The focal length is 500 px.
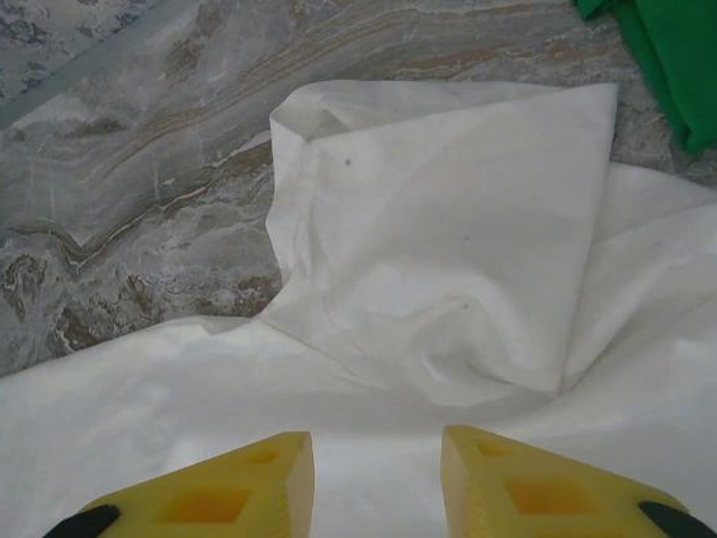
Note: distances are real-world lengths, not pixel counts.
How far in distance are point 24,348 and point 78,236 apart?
9.3 centimetres

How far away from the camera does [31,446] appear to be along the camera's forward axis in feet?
1.136

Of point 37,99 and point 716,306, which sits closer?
point 716,306

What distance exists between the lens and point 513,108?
21.6 cm

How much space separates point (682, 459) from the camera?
0.175m

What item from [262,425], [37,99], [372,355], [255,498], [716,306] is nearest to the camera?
[255,498]

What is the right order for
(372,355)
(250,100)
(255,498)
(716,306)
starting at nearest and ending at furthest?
(255,498), (716,306), (372,355), (250,100)

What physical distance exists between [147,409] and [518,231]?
23.6 centimetres

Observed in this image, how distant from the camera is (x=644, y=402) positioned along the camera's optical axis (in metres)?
0.182

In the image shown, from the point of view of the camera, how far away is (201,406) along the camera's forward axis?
0.280 metres

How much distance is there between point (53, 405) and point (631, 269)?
35.9 cm

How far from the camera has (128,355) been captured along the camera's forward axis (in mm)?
311

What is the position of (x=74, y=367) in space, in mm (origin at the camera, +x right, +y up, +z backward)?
(-189, -66, -334)

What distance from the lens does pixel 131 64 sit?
34.0cm

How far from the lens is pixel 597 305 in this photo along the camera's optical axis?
193mm

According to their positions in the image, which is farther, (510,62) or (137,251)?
(137,251)

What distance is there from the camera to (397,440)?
8.87 inches

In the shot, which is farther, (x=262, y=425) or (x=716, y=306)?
(x=262, y=425)

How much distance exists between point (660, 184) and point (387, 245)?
11.6 cm

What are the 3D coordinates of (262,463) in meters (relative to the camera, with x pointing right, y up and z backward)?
(-0.015, -0.030, -0.078)

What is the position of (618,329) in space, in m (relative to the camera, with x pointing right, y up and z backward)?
(0.101, -0.023, -0.189)

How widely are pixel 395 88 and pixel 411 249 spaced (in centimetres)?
8.2

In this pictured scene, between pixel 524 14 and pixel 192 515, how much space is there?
0.759ft
